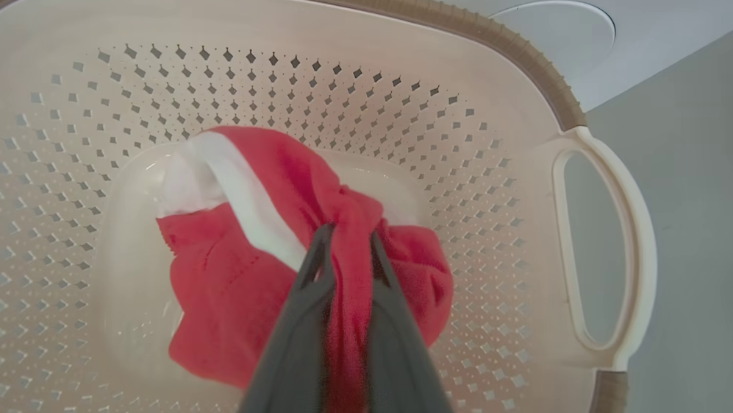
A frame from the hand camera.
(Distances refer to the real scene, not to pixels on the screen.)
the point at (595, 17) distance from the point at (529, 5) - 2 in
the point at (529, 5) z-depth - 10 in
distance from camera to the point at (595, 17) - 11 in
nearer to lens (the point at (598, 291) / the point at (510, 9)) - The point at (510, 9)
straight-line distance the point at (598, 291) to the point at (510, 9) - 12 in
